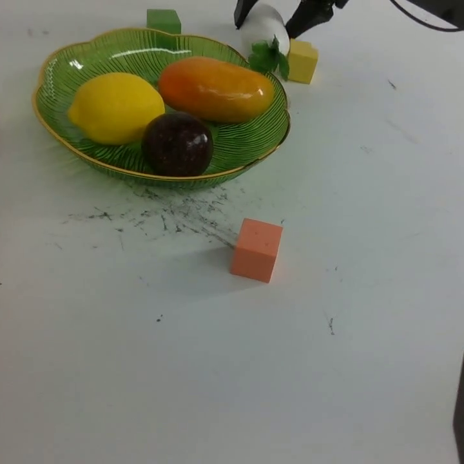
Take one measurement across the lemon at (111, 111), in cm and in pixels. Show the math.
Physical span ≈ 7.2 cm
Edge pixels: (88, 137), (141, 78)
Span in the image = √((141 − 88)² + (137 − 78)²) = 79 px
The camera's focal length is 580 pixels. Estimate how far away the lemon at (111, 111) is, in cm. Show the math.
Depth = focal length × physical span ÷ span in the image = 580 × 7.2 ÷ 79 = 52.9 cm
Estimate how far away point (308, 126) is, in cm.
63.8
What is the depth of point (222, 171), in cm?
49.8
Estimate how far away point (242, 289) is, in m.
0.47
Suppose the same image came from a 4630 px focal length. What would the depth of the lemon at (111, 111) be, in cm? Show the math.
Depth = focal length × physical span ÷ span in the image = 4630 × 7.2 ÷ 79 = 422.0 cm
